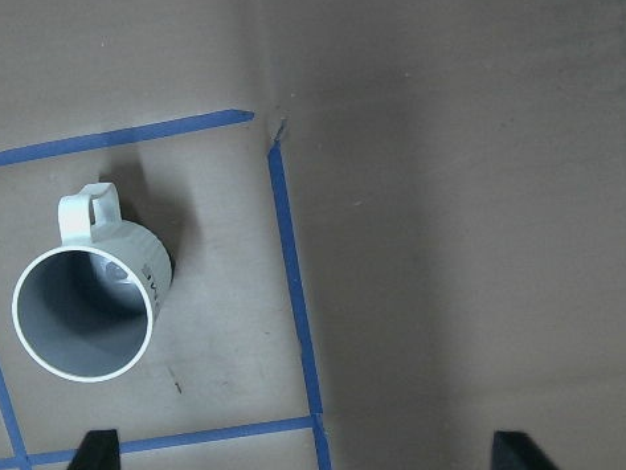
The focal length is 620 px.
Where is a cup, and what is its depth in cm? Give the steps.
Location: (86, 301)
Edges: (51, 372), (130, 222)
Size in the image = sqrt((130 - 51)^2 + (372 - 222)^2) = 170 px
Actual size: about 11.3 cm
Distance from the camera = focal length * actual size / size in the image = 620 * 11.3 / 170 = 41.2 cm
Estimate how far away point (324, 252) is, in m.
0.442
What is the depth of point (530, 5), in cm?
39.3
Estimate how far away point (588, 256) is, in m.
0.437
